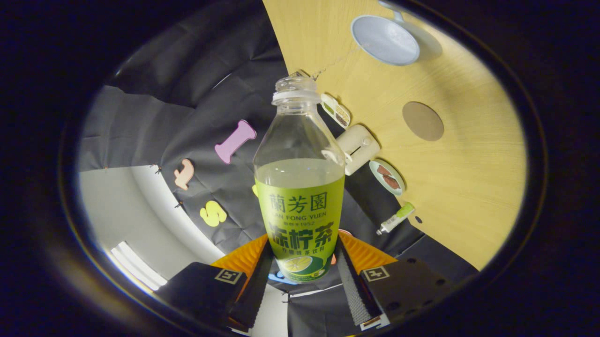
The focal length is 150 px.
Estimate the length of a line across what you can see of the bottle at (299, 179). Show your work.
Actual size ≈ 5.4 cm
Endpoints: (255, 179), (344, 179)
Size in pixels = 344 − 255 = 89 px
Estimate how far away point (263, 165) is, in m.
0.084
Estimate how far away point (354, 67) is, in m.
0.278
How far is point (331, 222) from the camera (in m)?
0.093
